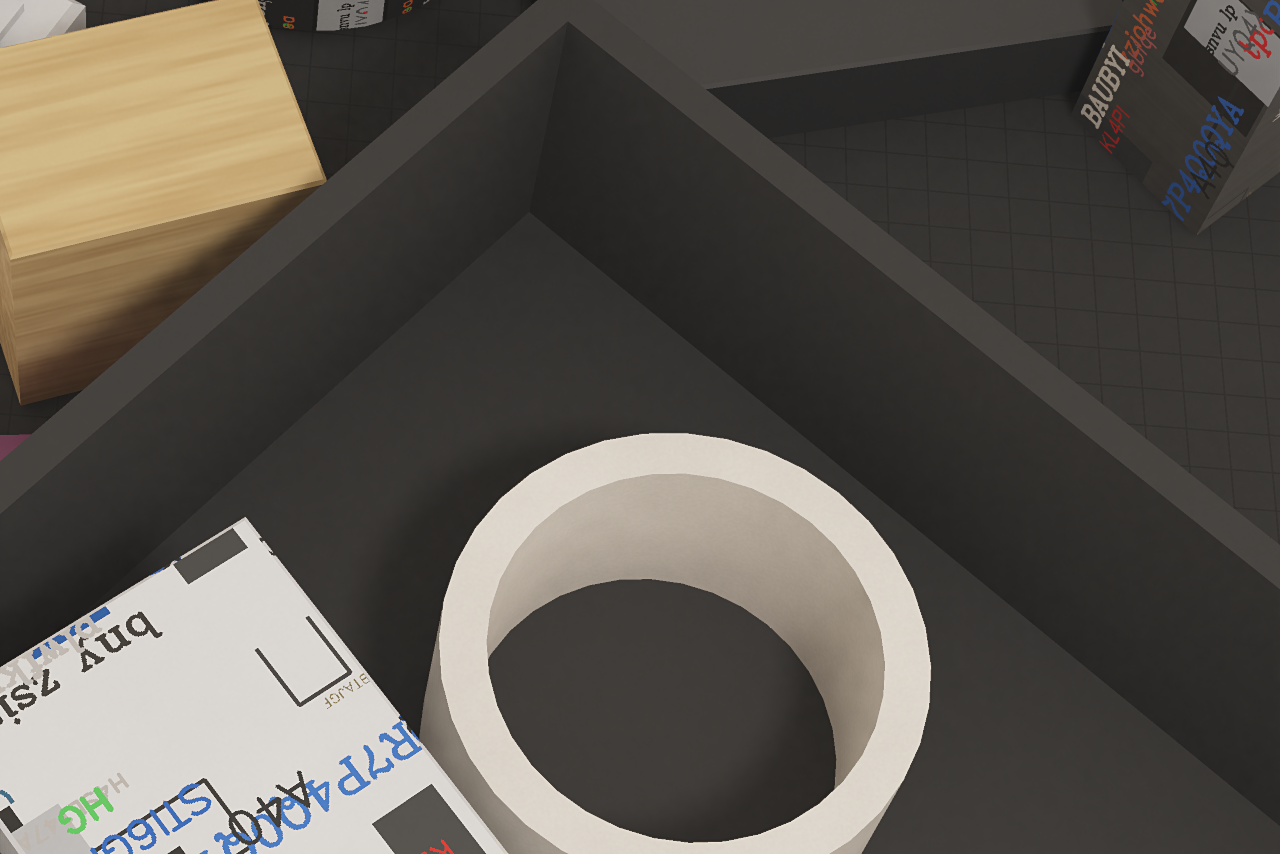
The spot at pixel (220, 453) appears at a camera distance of 63 centimeters.
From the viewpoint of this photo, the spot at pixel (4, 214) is 60 centimeters away.
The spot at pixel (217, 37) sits 63 centimeters from the camera.
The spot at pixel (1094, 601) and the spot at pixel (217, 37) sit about 21 centimeters from each other.
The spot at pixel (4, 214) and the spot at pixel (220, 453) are 7 centimeters apart.
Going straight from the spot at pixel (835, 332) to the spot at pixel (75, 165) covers 15 centimeters.
